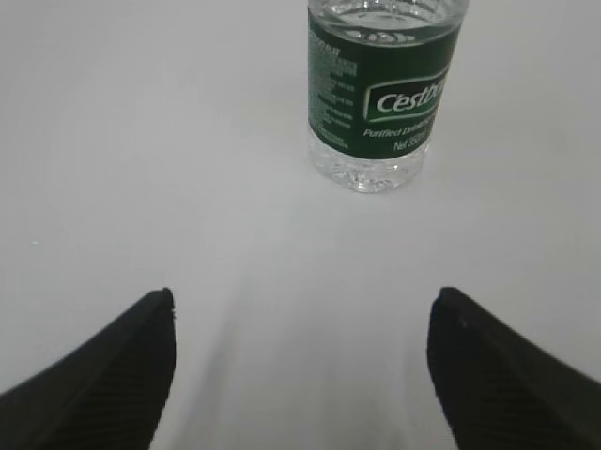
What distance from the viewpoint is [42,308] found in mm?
185

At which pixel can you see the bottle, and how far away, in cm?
[384,94], 17.4 cm

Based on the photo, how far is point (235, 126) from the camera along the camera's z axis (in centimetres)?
25.4

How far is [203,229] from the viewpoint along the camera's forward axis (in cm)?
21.0

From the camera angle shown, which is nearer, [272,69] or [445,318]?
[445,318]

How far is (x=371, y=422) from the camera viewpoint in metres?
0.155

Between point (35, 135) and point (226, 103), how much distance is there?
0.104 m

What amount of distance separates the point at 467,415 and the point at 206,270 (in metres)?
0.129

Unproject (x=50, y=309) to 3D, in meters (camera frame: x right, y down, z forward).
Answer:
(-0.101, 0.041, 0.185)

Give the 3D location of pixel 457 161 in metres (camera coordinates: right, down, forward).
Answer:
(0.078, -0.023, 0.232)

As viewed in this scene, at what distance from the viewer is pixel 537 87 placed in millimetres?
267

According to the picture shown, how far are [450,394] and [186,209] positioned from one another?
152mm

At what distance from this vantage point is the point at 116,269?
0.197 meters

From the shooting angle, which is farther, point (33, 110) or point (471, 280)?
point (33, 110)

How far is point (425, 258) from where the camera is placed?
7.75 inches

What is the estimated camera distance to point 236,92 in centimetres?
27.3

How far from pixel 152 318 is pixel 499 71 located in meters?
0.256
